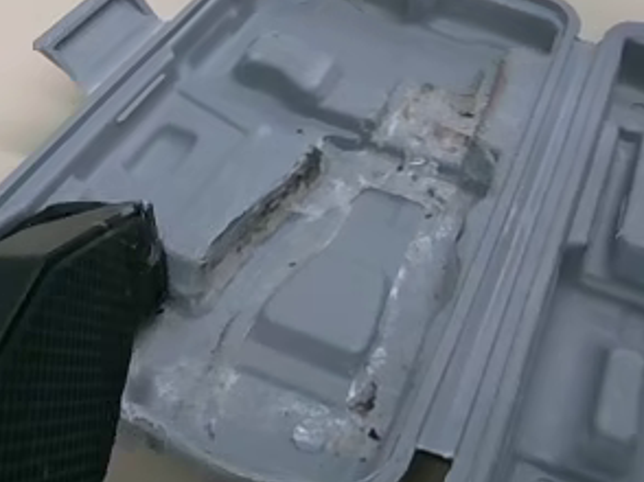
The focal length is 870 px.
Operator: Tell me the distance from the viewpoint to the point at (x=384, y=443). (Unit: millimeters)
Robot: 188
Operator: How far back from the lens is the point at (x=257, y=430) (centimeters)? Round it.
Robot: 19
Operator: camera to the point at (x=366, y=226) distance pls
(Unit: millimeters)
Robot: 234
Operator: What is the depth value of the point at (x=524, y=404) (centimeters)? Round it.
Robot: 19
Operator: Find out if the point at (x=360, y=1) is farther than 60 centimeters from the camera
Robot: no
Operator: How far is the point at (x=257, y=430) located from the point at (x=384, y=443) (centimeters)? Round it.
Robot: 3
